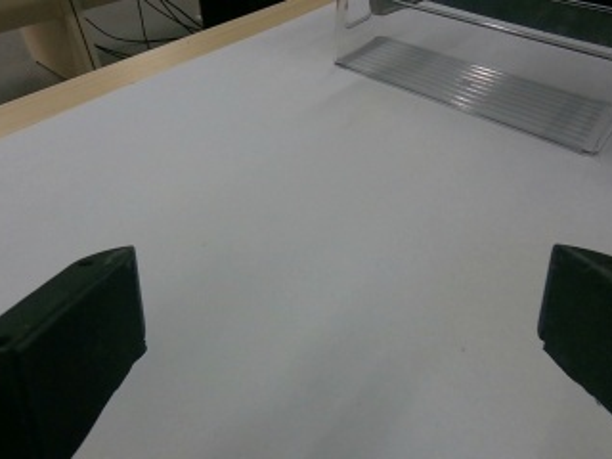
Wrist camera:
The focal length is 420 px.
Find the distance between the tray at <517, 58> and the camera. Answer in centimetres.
That's 33.3 cm.
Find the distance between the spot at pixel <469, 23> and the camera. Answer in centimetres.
That's 33.1 cm.
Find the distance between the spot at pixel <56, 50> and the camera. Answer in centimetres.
That's 168.1 cm.
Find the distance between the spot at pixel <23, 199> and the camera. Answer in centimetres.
That's 27.6 cm.
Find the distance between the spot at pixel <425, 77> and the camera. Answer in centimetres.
That's 38.9 cm.
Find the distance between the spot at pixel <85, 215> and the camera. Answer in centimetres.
That's 26.7 cm.
